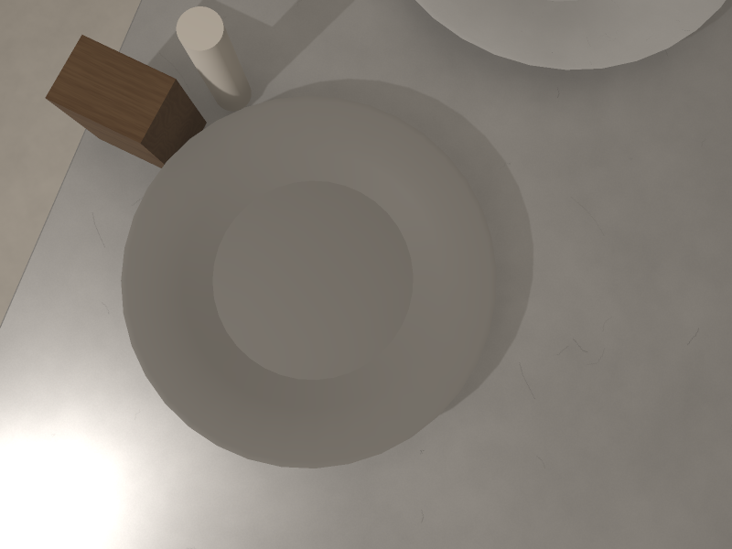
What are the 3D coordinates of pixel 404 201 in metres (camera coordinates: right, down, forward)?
(0.023, -0.043, 0.300)

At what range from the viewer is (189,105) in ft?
0.924

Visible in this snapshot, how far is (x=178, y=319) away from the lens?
11.23 inches

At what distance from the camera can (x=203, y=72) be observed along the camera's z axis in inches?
10.51

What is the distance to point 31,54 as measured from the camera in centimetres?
95.4

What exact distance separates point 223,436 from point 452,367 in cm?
13.0

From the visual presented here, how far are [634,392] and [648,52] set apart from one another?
0.206m

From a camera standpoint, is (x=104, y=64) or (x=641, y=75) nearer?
(x=104, y=64)

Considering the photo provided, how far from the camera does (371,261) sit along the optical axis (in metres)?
0.300

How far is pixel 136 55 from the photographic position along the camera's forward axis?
1.031 ft

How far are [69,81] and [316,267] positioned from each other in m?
0.159

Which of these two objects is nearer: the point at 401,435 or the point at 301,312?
the point at 401,435

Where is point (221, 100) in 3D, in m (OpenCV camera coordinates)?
(-0.085, -0.103, 0.298)

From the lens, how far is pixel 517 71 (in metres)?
0.320

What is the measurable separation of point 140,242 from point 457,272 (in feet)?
0.591

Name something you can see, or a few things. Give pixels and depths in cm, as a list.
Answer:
- cylinder (214, 57): 25.2 cm
- block (125, 102): 25.4 cm

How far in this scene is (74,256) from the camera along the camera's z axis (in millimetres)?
300

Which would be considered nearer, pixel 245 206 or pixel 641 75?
pixel 245 206
